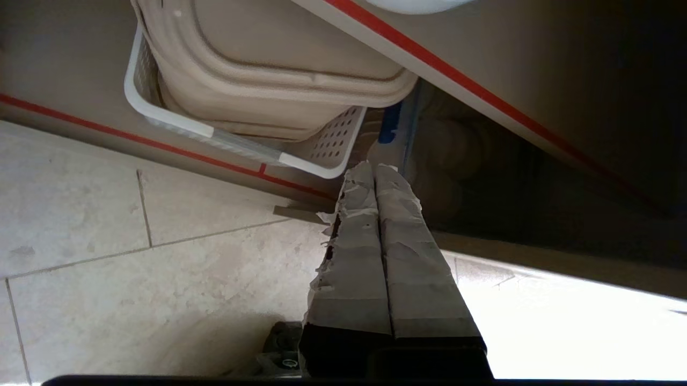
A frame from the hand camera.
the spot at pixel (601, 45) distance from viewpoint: 35.2 centimeters.
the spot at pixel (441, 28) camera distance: 23.7 centimeters.
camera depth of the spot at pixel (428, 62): 23.3 centimeters.
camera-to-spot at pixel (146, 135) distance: 49.6 centimeters.
